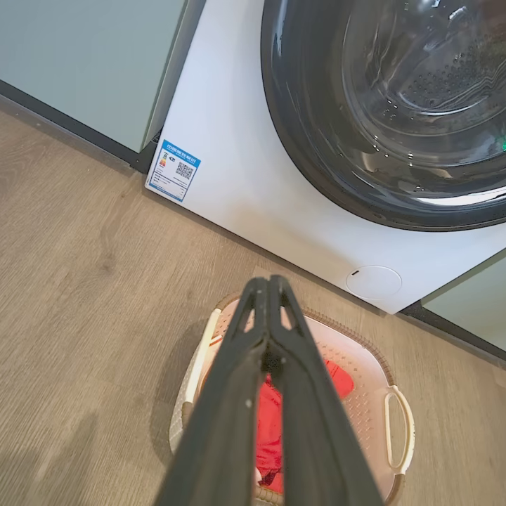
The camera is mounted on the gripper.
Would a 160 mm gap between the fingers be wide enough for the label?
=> yes
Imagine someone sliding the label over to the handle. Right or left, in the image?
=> right
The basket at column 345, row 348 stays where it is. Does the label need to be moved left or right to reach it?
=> right
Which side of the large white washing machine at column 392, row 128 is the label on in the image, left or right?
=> left
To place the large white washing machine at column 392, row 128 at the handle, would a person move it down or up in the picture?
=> down
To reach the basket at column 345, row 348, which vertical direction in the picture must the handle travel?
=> up
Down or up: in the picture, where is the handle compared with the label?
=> down
